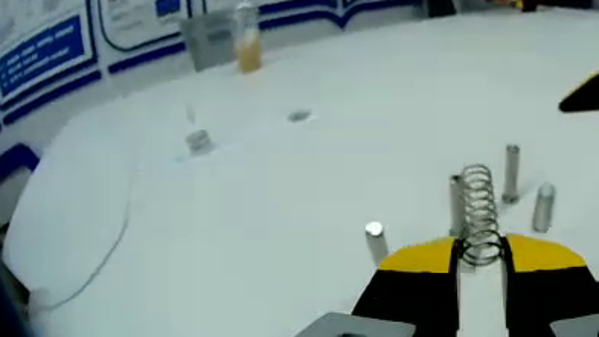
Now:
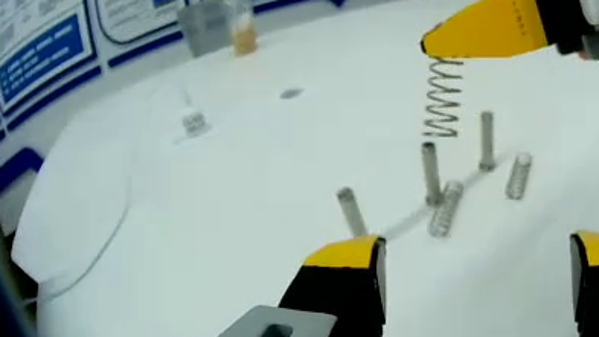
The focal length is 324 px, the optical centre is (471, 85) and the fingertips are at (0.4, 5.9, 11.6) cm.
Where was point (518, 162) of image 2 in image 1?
[542, 194]
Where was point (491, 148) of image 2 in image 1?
[515, 180]
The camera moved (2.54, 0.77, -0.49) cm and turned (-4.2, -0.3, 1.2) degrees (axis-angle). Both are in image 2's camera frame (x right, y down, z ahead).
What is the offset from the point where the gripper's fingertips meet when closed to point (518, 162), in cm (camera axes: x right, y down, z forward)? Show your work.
Same point in image 1: (542, 194)
Lens distortion: too large to triangulate
Estimated depth ≈ 29.1 cm
Right of the camera ≈ 4.4 cm
Down from the camera ≈ 7.1 cm
Offset = (right, down, depth) - fingertips = (4.4, 7.1, 29.1) - (0.4, 5.9, 11.6) = (4.0, 1.2, 17.5) cm
Between the fingers? no
